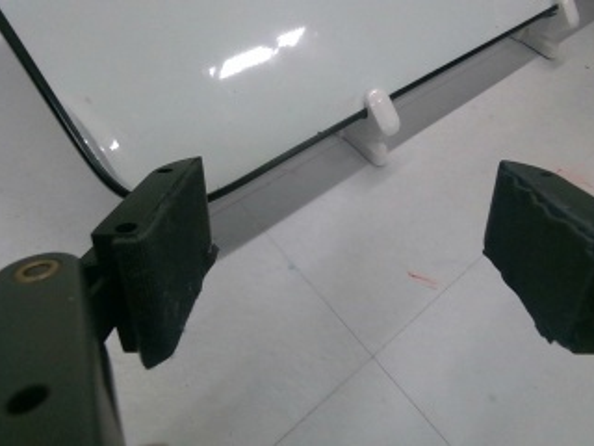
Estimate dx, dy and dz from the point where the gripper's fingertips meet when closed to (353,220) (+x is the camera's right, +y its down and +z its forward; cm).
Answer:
(1.5, 0.3, 8.3)

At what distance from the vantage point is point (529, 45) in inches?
10.67

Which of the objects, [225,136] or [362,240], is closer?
[225,136]

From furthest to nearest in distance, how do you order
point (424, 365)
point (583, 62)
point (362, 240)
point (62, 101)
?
point (583, 62)
point (362, 240)
point (424, 365)
point (62, 101)

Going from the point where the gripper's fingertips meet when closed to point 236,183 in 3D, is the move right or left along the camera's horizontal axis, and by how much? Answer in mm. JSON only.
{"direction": "left", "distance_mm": 36}

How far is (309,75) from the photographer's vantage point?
0.17 m

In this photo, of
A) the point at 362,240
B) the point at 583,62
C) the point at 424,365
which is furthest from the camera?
the point at 583,62

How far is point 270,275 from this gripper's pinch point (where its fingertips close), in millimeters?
75

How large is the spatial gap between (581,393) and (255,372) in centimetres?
13.0

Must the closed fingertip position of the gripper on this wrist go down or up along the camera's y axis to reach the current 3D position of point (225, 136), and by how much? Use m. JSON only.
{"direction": "up", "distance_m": 0.029}

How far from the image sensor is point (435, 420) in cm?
14.5

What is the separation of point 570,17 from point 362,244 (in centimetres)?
20.9

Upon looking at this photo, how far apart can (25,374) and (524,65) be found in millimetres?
310

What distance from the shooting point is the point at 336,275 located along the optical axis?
0.17 m

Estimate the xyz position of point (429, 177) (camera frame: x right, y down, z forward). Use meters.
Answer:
(0.070, -0.024, 0.206)

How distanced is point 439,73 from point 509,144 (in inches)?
2.37

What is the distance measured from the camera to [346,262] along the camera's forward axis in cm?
17.8

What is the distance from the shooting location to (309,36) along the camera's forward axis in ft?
0.56

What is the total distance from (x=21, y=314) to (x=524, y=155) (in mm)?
237

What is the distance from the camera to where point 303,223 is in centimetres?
18.7

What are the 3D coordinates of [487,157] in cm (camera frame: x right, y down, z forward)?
(10.6, -3.7, 21.7)

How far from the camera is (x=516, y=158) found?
0.22m

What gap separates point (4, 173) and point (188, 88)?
0.11 metres

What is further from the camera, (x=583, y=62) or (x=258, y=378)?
(x=583, y=62)

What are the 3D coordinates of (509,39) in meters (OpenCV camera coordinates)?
(0.152, -0.131, 0.277)

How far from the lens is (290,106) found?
0.17 metres

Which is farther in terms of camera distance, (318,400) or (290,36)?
(290,36)
